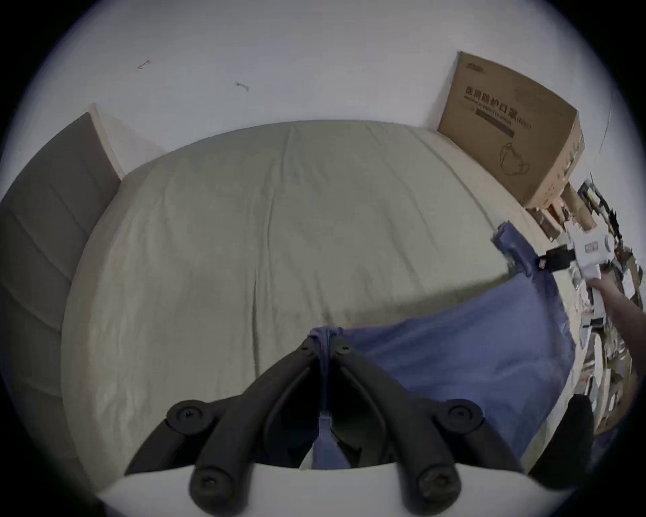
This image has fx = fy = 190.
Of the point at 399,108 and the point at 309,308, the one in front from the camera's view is the point at 309,308.
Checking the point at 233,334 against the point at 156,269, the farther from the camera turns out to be the point at 156,269.
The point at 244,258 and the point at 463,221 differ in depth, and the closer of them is the point at 244,258.
